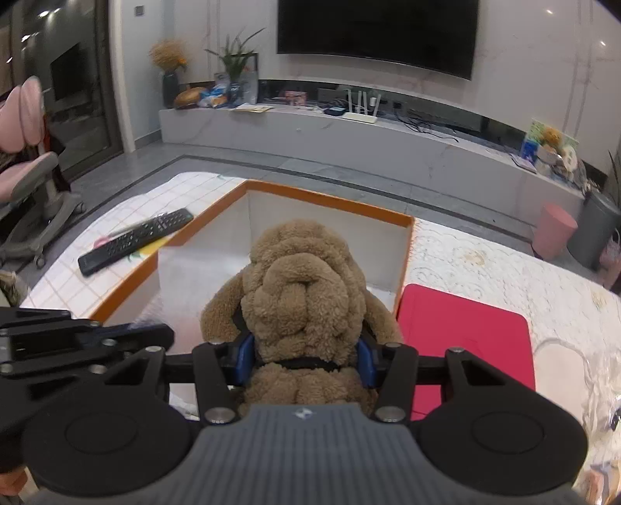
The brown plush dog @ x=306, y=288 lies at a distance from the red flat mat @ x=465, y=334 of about 14.2 cm.
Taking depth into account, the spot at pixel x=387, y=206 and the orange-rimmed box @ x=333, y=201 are 110.2 cm apart.
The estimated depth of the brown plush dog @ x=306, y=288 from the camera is 10.6 cm.
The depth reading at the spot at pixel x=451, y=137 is 140.3 cm.
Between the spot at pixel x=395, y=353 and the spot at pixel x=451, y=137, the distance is 170.5 cm.
